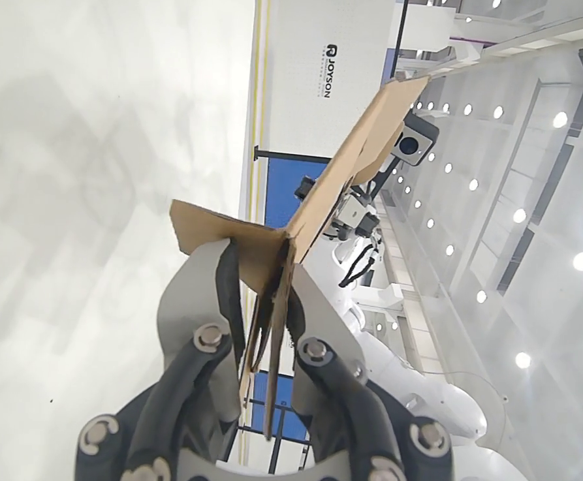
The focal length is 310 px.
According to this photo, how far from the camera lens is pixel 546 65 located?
4.536 m

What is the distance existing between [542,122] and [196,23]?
567.5 cm

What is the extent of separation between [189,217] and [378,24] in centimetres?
310.1

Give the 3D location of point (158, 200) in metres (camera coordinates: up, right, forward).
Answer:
(0.048, -0.156, 0.362)

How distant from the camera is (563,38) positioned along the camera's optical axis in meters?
3.884

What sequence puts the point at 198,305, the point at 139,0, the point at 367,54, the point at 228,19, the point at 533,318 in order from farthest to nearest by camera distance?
the point at 533,318
the point at 367,54
the point at 228,19
the point at 139,0
the point at 198,305

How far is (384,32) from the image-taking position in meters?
2.635

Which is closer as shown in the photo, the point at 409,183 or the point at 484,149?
the point at 484,149

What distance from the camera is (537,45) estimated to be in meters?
4.324

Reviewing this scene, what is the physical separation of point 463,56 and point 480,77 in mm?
790

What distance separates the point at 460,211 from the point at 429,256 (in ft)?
3.491

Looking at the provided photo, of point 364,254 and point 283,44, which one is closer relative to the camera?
point 364,254

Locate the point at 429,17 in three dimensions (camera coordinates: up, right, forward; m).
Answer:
(2.923, 1.818, 4.370)

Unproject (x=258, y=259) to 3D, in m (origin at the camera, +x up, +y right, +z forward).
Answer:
(-0.008, -0.013, 0.124)

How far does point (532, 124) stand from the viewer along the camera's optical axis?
470.4 cm

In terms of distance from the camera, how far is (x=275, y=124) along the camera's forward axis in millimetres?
3042

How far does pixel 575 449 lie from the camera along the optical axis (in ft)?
10.376

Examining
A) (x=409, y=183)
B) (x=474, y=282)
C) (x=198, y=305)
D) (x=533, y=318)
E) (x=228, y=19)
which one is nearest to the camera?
(x=198, y=305)

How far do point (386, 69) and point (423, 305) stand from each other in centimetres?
441.9

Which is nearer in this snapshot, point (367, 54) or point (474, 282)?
point (367, 54)

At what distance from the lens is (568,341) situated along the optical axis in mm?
3596

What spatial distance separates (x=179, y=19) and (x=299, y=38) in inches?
111.33

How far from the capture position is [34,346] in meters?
0.205
